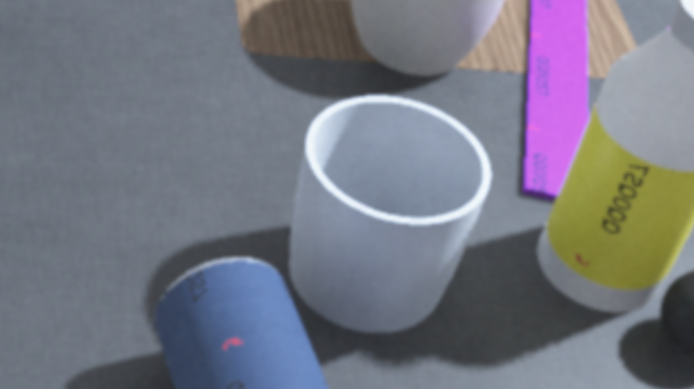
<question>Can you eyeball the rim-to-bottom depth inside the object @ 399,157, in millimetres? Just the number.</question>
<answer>61</answer>
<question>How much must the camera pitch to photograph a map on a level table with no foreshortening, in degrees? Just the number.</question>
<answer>48</answer>
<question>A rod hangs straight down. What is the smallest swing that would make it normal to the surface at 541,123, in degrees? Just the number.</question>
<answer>0</answer>
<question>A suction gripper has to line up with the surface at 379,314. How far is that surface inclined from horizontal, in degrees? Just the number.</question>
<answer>84</answer>
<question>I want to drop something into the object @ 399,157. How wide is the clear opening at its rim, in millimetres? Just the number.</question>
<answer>71</answer>
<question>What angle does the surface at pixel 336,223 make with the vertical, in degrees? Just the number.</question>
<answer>1</answer>
